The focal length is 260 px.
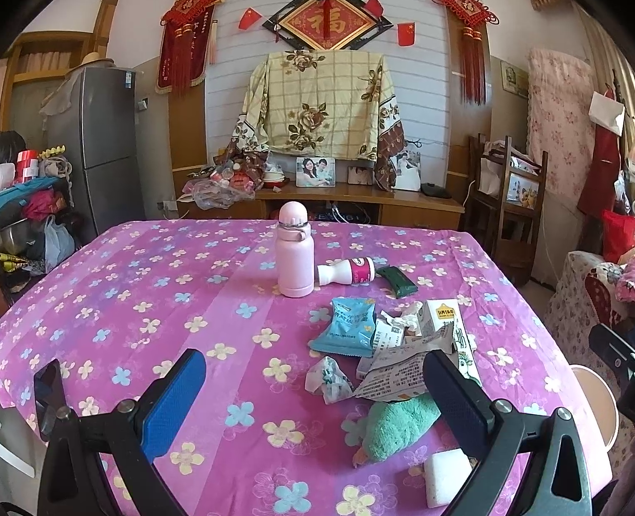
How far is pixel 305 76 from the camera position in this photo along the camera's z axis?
1326 mm

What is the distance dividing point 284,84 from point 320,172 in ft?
2.159

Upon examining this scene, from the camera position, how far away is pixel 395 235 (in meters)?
0.764

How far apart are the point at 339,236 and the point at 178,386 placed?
685 mm

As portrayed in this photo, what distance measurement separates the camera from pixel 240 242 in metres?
0.700

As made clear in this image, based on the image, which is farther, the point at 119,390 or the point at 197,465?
the point at 119,390

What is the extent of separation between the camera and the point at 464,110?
139.9cm

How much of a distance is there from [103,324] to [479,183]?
79.11 inches

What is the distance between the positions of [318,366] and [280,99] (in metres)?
1.624

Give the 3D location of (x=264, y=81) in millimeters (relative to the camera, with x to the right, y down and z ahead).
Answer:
(-326, -1135, 1329)

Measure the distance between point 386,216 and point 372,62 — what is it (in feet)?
3.346

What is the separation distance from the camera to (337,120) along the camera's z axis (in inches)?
57.21

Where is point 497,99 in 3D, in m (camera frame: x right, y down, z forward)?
(1.362, -1.238, 1.303)

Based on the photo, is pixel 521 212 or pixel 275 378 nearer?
pixel 275 378

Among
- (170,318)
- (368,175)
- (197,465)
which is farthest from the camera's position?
(368,175)

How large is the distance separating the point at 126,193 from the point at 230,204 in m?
0.875

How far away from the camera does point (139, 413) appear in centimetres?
5.5

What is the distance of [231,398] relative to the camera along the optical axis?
10.51 inches

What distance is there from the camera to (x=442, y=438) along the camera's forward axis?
211 millimetres

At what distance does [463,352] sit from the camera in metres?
0.236

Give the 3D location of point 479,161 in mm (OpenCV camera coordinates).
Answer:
(1116, -692, 1429)

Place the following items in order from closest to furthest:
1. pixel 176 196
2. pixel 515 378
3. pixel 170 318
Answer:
pixel 515 378
pixel 170 318
pixel 176 196
